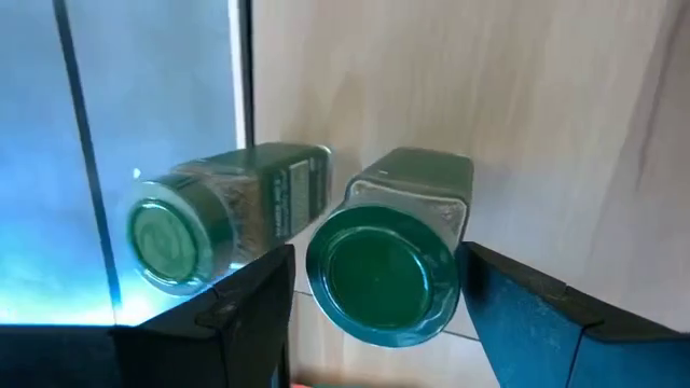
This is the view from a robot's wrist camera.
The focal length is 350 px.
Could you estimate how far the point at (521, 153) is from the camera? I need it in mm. 170
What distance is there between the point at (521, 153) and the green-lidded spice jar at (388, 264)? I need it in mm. 114
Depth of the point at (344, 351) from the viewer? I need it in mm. 303
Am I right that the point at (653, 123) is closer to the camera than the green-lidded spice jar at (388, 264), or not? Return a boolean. false
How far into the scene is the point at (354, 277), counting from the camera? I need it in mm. 97
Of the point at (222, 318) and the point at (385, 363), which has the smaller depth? point at (222, 318)
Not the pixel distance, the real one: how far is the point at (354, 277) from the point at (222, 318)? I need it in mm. 43
